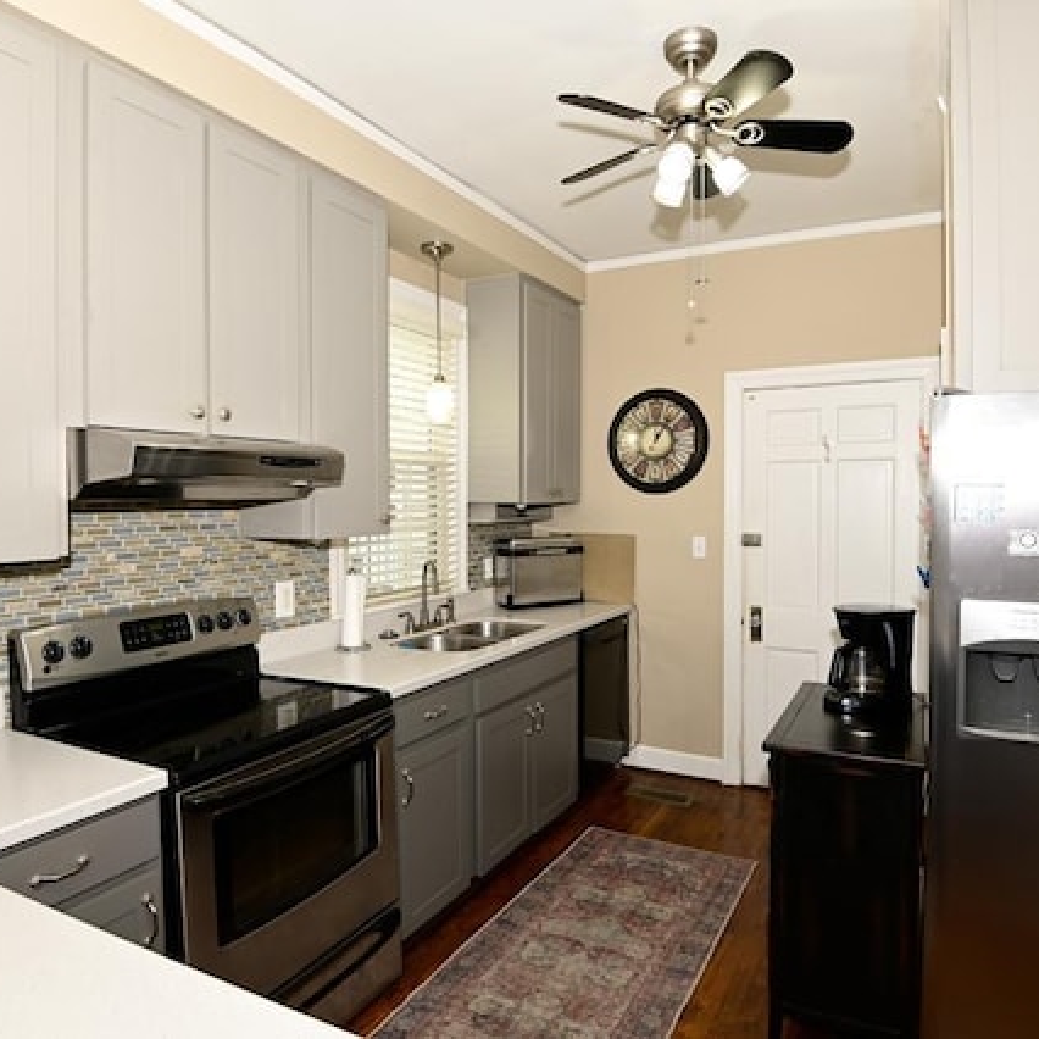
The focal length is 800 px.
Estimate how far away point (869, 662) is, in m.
2.35
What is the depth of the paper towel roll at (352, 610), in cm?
295.5
